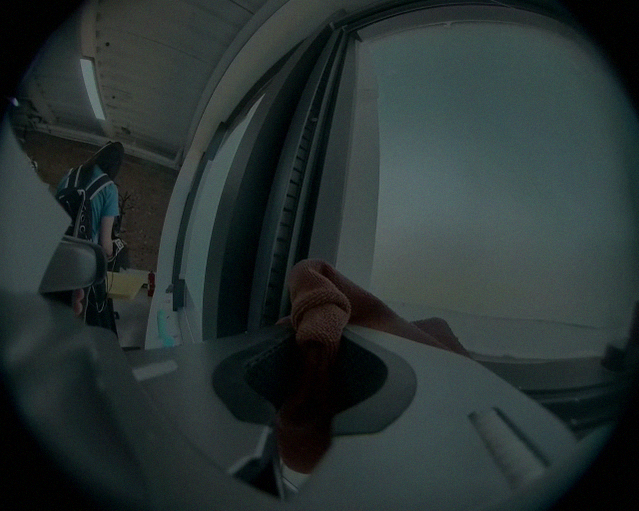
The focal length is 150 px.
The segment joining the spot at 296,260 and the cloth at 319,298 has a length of 6.5 centimeters.
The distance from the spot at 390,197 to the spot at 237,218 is 16.5 centimeters.
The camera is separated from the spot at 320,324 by 7.8 centimeters.
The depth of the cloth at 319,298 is 8.9 centimeters.
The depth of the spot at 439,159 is 12.4 centimeters.
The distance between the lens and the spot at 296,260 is 14.7 centimeters.
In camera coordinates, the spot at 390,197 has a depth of 15.6 centimeters.
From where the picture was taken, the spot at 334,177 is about 17.3 centimeters away.
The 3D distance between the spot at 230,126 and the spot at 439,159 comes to 211.0 centimeters.
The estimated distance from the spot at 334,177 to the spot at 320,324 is 16.3 centimeters.
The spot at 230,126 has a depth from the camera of 127.6 centimeters.
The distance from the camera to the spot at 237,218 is 13.6 centimeters.
